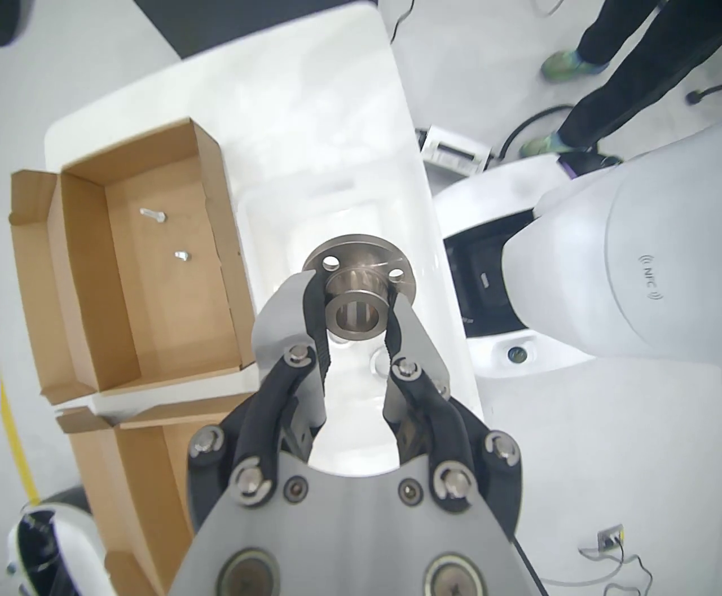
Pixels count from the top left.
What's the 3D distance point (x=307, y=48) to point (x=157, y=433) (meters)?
0.617 m
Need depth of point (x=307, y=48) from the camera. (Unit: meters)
0.373 m
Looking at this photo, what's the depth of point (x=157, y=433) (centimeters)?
39.7 cm
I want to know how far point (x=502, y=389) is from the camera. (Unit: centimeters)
103.6 cm
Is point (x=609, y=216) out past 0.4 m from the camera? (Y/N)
N
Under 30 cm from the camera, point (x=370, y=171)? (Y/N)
N
